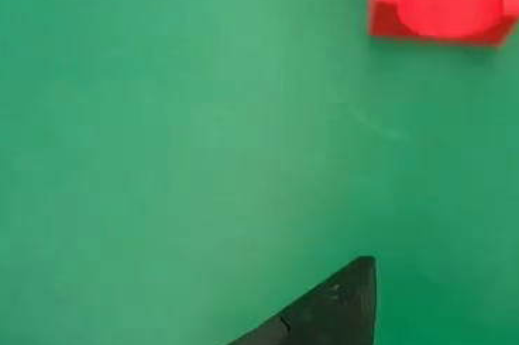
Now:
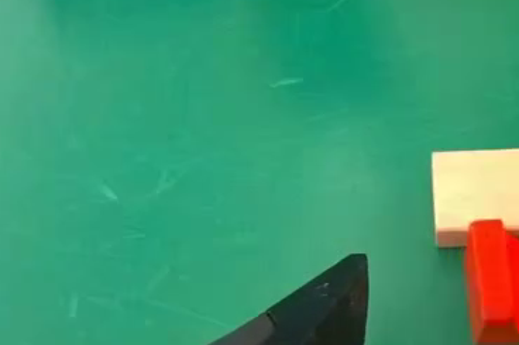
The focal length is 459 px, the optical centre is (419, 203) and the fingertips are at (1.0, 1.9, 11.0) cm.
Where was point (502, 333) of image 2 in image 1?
[390, 21]
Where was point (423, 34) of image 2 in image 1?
out of view
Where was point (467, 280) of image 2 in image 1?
out of view
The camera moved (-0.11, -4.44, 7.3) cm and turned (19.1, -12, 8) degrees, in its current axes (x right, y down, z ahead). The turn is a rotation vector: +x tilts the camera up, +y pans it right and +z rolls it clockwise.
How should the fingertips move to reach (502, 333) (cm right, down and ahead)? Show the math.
Match in image 1: (390, 21)
Lens distortion: small
With the camera's turn undone = (390, 21) rotated by (-19.1, 12, -8) degrees = (473, 181)
Shift in y = 181 − 333 = -152 px
Pixels from centre = 181 − 203 = -22 px
Depth = (focal length × move down − pixels from centre × move ahead) / shift = (459 × (-4.44) − (-22) × 7.3) / (-152) = (-2037.96 − (-160.6)) / (-152) = -1877.36 / (-152) = 12.4 cm
Right of the camera = (x − centre x) × depth / focal length = (502 − 419) × 12.4 / 459 = 2.2 cm
Down from the camera = (y − centre y) × depth / focal length = (333 − 203) × 12.4 / 459 = 3.5 cm
Offset = (right, down, depth) − fingertips = (2.2, 3.5, 12.4) − (1.0, 1.9, 11.0) = (1.2, 1.6, 1.4) cm
Between the fingers? no
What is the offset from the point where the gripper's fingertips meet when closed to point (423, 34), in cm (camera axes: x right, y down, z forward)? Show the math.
Match in image 1: out of view, so can't triangulate
Depth ≈ 19.6 cm
Right of the camera = (x − centre x) × depth / focal length = (423 − 419) × 19.6 / 459 = 0.2 cm
Down from the camera = (y − centre y) × depth / focal length = (34 − 203) × 19.6 / 459 = -7.2 cm
Offset = (right, down, depth) − fingertips = (0.2, -7.2, 19.6) − (1.0, 1.9, 11.0) = (-0.8, -9.1, 8.6) cm
Between the fingers? no
